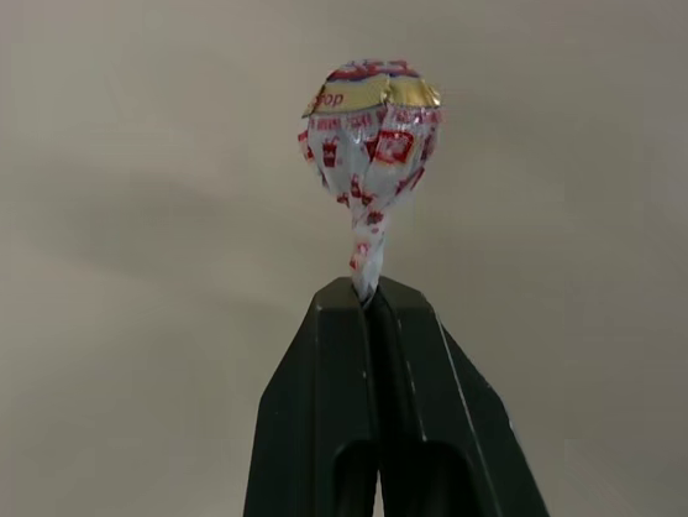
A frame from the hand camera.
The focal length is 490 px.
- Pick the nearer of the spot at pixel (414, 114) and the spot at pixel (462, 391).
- The spot at pixel (462, 391)
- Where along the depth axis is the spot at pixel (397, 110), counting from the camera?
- 9.0cm
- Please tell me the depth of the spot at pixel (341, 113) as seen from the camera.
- 9.1cm
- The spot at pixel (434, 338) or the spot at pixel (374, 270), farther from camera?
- The spot at pixel (374, 270)
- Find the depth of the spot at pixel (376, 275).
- 9.1cm
